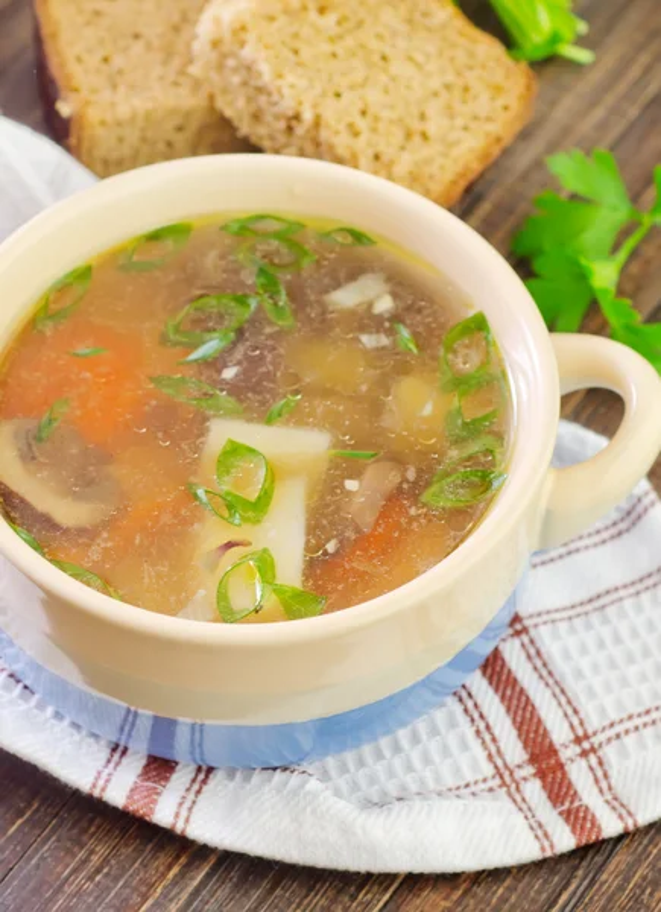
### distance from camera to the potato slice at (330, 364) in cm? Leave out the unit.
43.8

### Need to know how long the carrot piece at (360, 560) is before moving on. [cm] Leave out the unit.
2.8

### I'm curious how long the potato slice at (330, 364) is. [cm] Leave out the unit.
2.0

